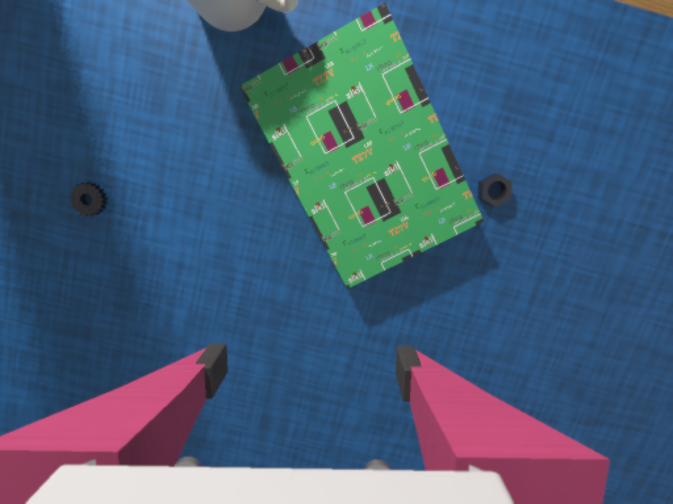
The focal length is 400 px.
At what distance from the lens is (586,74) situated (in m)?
0.349

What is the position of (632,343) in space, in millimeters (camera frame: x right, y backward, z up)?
(296, -400, -91)

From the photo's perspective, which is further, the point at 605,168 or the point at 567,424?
the point at 567,424

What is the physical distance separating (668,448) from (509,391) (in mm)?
184

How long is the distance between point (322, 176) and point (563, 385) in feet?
1.065

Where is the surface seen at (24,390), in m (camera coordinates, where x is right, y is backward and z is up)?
(-0.331, -0.424, -0.147)

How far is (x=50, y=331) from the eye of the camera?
410mm

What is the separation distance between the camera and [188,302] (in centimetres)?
40.0

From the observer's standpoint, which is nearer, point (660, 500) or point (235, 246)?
point (235, 246)

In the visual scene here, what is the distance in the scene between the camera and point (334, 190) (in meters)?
0.340

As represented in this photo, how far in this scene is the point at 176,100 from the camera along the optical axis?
0.361 meters

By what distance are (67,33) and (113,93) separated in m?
0.061

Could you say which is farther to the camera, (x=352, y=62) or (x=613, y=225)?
(x=613, y=225)

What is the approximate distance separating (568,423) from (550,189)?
247 mm

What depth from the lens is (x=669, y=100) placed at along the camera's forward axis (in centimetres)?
35.2

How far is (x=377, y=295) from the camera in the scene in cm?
39.5

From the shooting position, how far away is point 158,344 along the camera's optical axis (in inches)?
16.16
